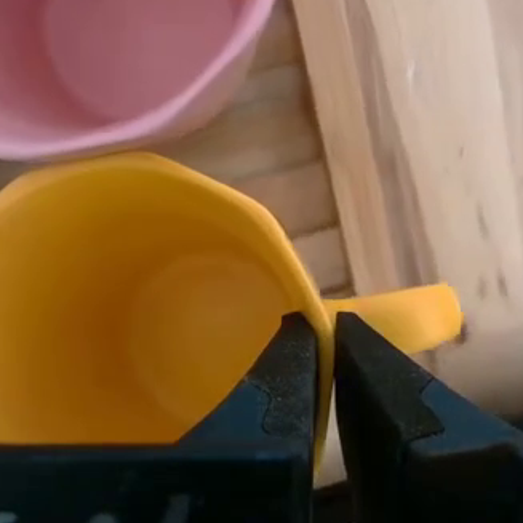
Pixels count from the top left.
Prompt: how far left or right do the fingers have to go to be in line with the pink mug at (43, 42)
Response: Left by 9.1 cm.

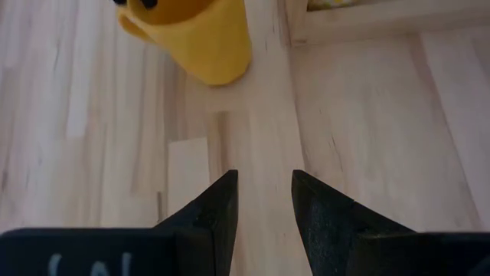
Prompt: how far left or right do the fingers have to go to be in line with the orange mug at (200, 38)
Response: Left by 4.5 cm.

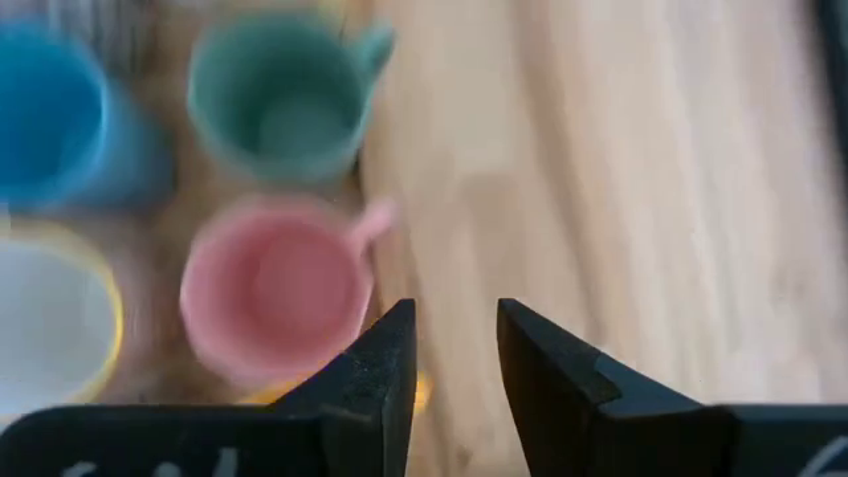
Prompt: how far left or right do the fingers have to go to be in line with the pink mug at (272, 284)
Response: Left by 11.2 cm.

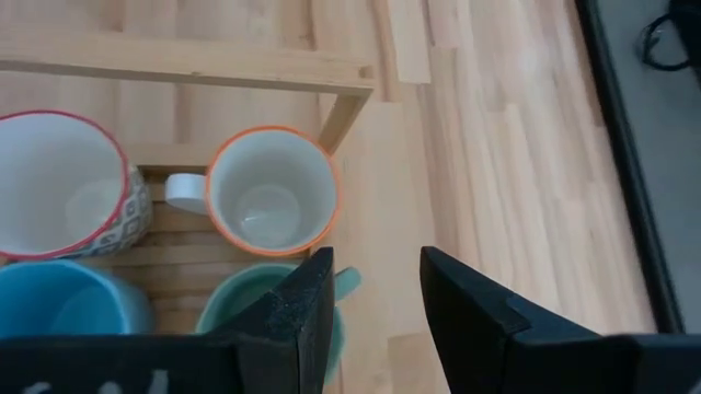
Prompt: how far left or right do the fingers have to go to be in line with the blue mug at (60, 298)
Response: Left by 22.1 cm.

